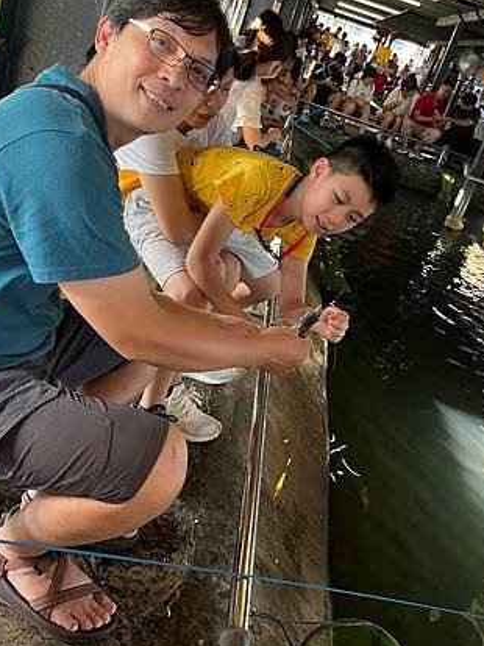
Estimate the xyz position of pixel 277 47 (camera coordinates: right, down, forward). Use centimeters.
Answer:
(25, -200, 496)

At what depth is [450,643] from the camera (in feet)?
12.0

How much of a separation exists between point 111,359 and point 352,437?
126 inches

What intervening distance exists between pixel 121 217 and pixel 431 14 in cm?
2377

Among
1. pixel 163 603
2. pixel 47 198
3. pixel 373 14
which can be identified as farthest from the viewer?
pixel 373 14

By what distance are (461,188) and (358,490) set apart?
1164cm

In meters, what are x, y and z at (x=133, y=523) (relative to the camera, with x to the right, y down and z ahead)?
(-0.29, 0.53, 1.84)

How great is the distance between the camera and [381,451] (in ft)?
16.5

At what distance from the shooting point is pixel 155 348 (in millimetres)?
1818

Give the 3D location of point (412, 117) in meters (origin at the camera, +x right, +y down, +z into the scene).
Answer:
(4.23, -5.08, 17.01)

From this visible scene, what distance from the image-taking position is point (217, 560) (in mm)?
2496

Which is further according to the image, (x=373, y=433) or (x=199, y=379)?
(x=373, y=433)

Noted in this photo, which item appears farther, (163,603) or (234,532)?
(234,532)

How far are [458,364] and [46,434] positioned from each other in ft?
20.0

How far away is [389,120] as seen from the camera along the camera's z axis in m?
17.0

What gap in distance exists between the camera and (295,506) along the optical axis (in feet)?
11.7

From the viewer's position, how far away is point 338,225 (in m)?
3.02

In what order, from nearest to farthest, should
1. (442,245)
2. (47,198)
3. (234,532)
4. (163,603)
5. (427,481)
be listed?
1. (47,198)
2. (163,603)
3. (234,532)
4. (427,481)
5. (442,245)

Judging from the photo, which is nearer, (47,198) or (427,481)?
(47,198)

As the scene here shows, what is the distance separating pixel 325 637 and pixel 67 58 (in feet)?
8.52

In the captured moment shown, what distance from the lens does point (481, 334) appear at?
8351mm

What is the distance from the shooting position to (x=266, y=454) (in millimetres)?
3502

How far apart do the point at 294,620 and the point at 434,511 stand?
2.07 meters
